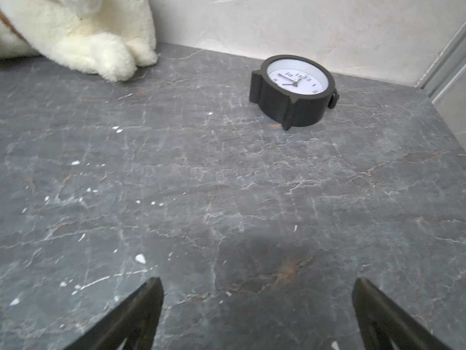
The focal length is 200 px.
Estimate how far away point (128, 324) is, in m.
0.070
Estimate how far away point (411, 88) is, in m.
0.375
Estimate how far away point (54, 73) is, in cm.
26.3
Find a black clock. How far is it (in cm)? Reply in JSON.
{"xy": [293, 92], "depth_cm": 26.0}
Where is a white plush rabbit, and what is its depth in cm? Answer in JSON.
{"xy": [94, 35], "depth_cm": 24.5}
